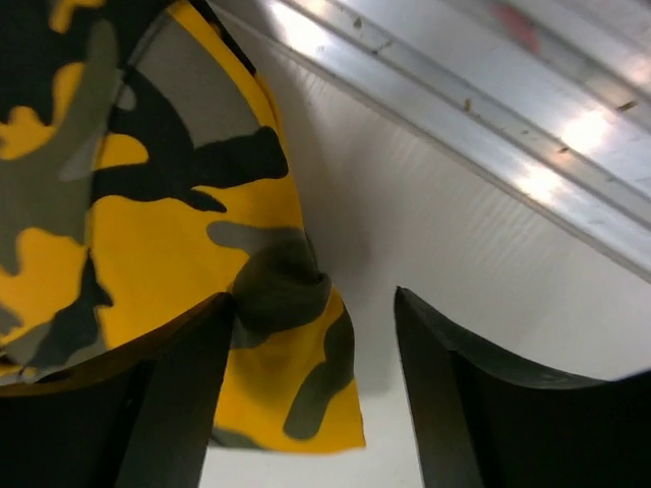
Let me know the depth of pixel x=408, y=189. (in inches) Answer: Close to 6.6 inches.
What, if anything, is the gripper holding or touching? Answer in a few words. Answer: Possibly touching the patterned cloth
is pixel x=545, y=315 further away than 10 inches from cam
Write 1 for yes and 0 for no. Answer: 0
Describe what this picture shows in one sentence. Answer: A yellow, black and grey camouflage-patterned cloth lies on a pale surface near a shiny metal rail, with two dark gripper fingers at the bottom of the view.
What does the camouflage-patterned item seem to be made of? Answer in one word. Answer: Fabric
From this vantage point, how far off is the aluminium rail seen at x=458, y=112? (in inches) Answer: 6.0 inches from the camera.
